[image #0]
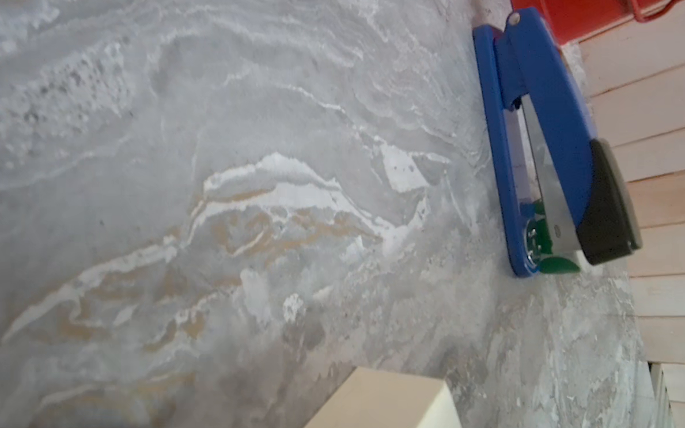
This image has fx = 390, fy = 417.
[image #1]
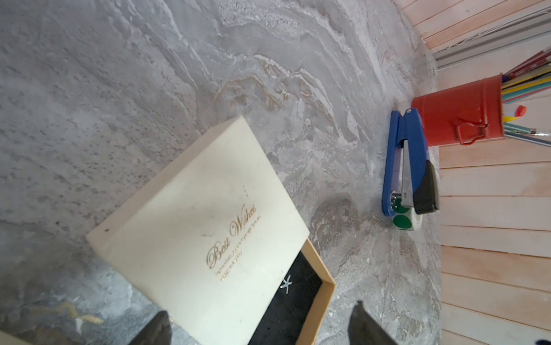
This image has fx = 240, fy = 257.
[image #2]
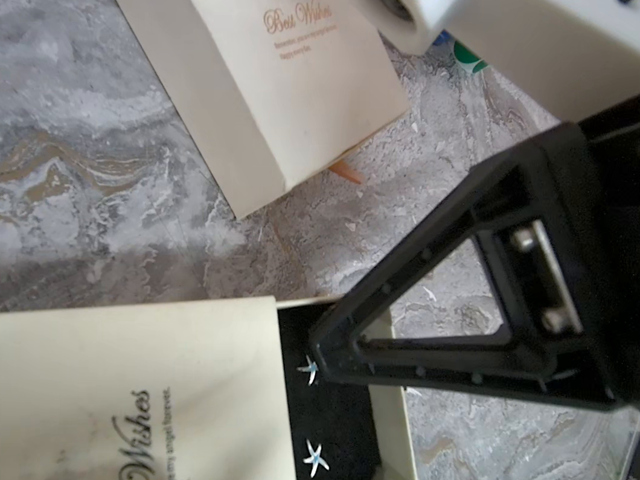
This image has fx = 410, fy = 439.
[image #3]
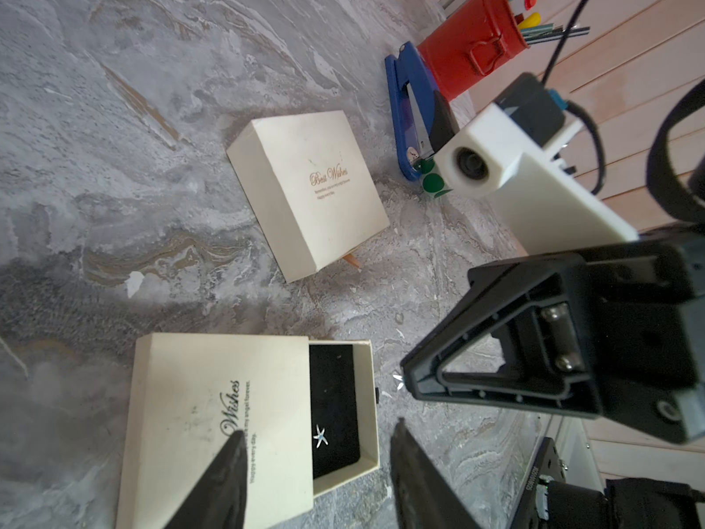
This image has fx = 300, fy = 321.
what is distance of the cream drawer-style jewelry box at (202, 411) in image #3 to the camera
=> 4.5 inches
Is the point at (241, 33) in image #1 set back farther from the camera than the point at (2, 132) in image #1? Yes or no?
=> Yes
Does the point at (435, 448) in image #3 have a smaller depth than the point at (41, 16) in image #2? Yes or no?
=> No
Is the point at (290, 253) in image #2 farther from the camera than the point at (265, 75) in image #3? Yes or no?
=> No
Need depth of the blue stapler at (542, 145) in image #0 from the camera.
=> 10.0 inches
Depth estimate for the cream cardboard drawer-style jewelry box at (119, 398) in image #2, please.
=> 3.4 inches
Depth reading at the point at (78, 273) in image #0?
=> 3.2 inches
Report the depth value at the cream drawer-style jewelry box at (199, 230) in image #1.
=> 4.3 inches
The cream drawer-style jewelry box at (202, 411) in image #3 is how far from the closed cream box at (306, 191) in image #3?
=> 5.0 inches
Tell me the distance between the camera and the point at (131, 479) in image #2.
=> 3.3 inches
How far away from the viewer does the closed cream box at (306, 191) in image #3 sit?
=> 7.3 inches
